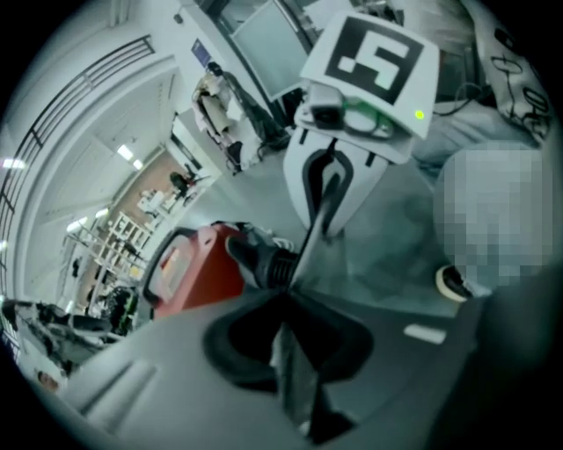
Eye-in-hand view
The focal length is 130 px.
Question: Need depth of point [366, 264] from the camera. In cm, please. Number only.
Answer: 43.7

Question: What distance is point [191, 239] from the camera at (cm)? Number only.
Answer: 20.8

Question: How far back from point [381, 255] is point [220, 141] along the optical axis (cm)? Number only.
Answer: 146.0

